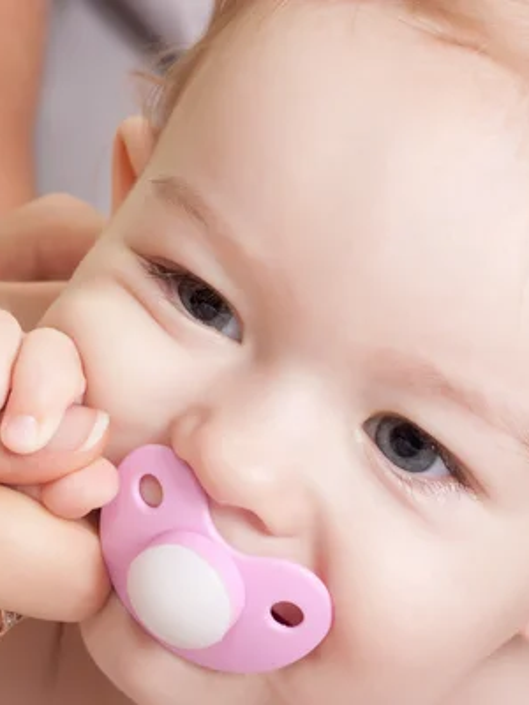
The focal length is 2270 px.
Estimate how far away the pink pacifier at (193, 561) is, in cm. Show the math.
Endpoints: (117, 467), (320, 643)
Physical span ~ 4.2 cm
Span in pixels = sqrt((320 - 117)**2 + (643 - 467)**2) = 269 px
Distance from the camera = focal length * physical span / span in pixels = 2270 * 4.2 / 269 = 35.4 cm
